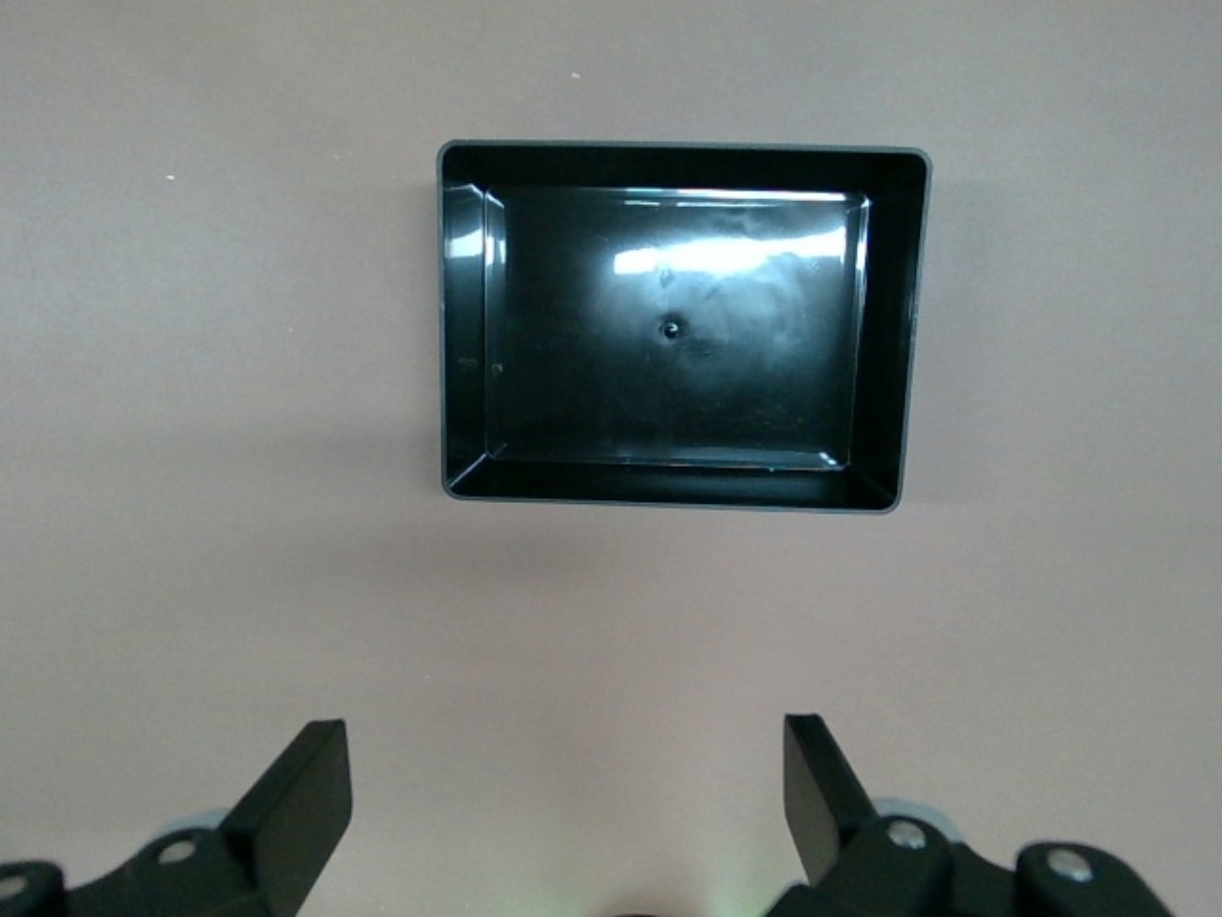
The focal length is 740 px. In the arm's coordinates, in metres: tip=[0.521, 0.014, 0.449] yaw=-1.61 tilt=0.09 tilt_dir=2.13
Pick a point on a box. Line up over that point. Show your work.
Box: at (904, 325)
Spot straight below the gripper: (638, 441)
Error right in the picture: about 0.191 m
Error up in the picture: about 0.093 m
Picture right, in the arm's axes = (cos(yaw), sin(yaw)) = (cos(-1.61), sin(-1.61)) = (-0.039, -0.999)
Picture up, in the arm's axes = (-sin(yaw), cos(yaw)) = (0.999, -0.039)
Move = error right * picture right + error up * picture up = 0.191 * (-0.039, -0.999) + 0.093 * (0.999, -0.039) = (0.085, -0.194) m
Goal = tip + move = (0.521, 0.014) + (0.085, -0.194) = (0.606, -0.180) m
Distance to move = sqrt(0.085^2 + (-0.194)^2) = 0.212 m
Lined up before moving (within 0.02 m)? 0.212 >= 0.02, so no
